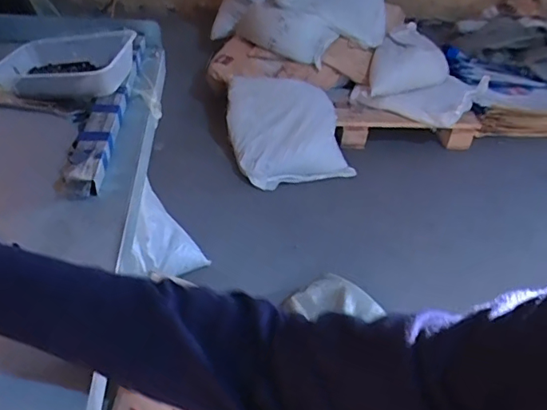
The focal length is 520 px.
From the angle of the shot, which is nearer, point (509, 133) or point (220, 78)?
point (220, 78)

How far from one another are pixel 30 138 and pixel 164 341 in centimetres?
35.2

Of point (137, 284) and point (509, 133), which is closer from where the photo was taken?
point (137, 284)

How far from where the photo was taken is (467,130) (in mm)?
2255

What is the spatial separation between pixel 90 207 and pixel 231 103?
4.919 ft

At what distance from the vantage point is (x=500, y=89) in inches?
100.04

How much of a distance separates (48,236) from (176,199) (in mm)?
1479

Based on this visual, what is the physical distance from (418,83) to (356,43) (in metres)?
0.308

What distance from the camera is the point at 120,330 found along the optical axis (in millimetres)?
312

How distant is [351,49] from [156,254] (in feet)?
3.813

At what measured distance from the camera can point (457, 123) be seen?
2.201 m

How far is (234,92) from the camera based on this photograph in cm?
190.1

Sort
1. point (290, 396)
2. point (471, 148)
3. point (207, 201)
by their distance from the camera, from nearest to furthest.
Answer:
point (290, 396) → point (207, 201) → point (471, 148)

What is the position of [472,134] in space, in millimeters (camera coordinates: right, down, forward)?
(874, -311, 2276)

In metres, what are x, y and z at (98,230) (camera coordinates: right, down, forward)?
(-0.157, 0.023, 0.463)

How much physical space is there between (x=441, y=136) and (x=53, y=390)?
206.2 centimetres

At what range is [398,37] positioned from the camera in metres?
2.127

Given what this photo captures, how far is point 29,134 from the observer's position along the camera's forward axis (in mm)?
563

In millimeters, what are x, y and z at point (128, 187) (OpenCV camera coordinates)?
(-146, -17, 517)

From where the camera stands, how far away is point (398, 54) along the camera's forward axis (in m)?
2.097

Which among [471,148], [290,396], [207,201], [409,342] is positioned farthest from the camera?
[471,148]

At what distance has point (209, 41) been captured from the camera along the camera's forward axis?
2.603m

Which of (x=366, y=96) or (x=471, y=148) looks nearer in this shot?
(x=366, y=96)
